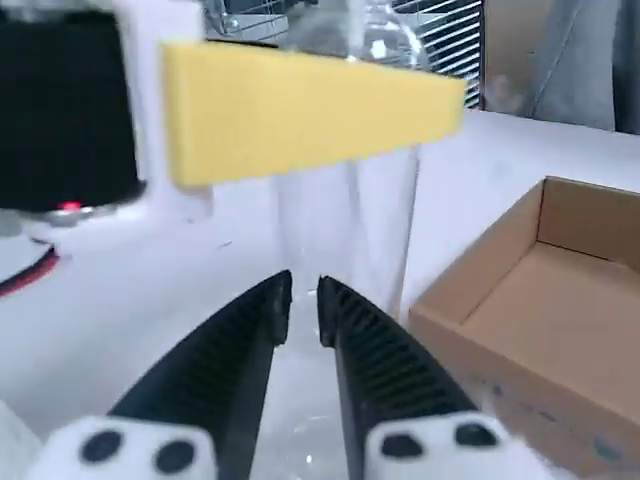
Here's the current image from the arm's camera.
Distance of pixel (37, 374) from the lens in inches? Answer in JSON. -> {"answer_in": 12.3}
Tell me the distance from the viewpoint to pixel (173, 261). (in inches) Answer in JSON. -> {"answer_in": 16.1}
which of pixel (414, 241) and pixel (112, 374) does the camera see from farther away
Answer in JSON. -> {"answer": "pixel (414, 241)"}
